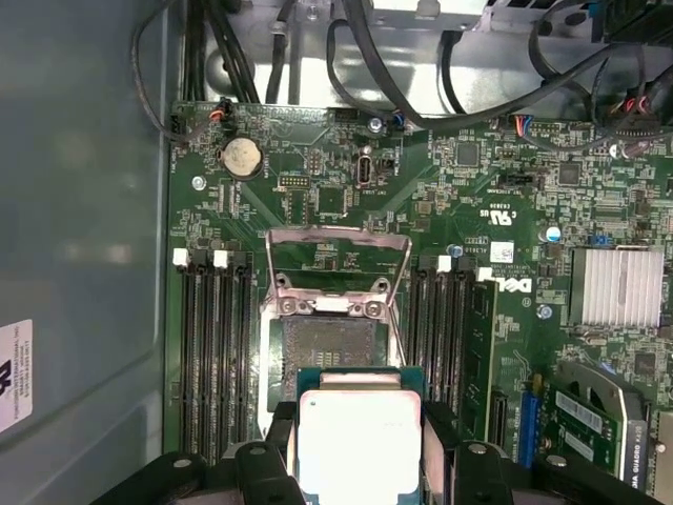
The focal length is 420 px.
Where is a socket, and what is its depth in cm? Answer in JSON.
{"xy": [327, 354], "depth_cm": 23.0}
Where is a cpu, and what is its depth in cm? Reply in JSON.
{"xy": [361, 440], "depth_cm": 14.6}
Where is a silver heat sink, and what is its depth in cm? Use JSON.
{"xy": [620, 287], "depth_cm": 22.6}
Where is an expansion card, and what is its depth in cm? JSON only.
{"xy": [610, 422], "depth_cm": 17.2}
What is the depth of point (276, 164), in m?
0.231
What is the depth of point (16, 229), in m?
0.120
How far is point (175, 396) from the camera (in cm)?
23.3
